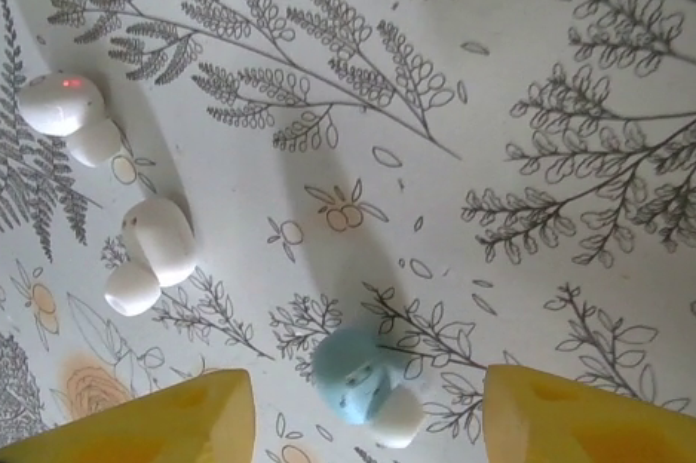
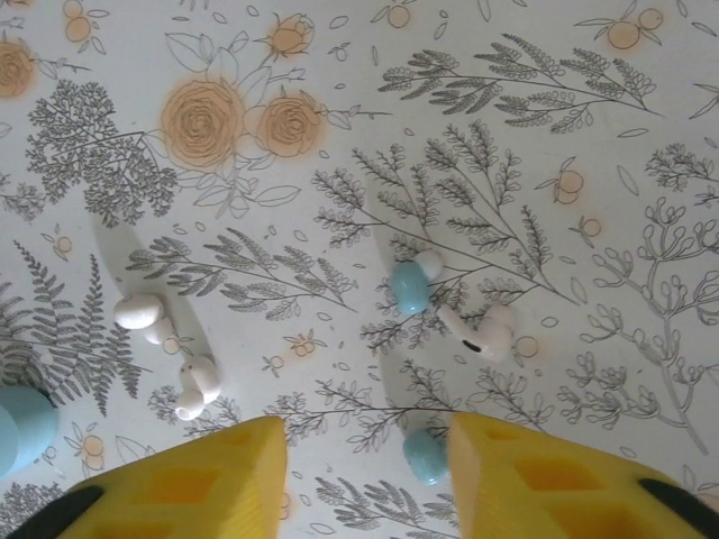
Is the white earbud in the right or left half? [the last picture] left
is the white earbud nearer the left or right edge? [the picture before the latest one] left
